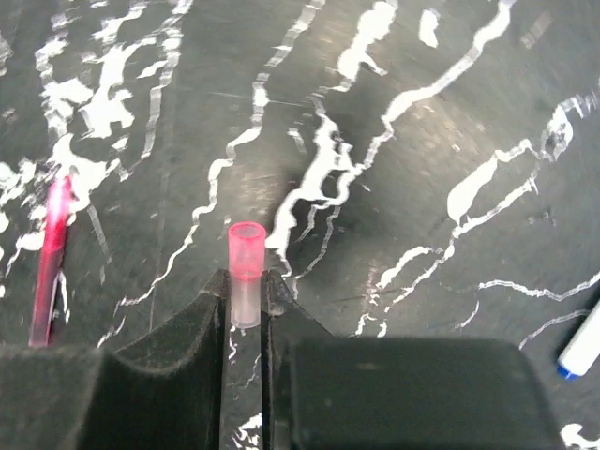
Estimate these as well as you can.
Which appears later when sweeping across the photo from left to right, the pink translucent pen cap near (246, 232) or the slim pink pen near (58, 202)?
The pink translucent pen cap.
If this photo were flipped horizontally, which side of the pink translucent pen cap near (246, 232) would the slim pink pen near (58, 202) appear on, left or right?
Right.
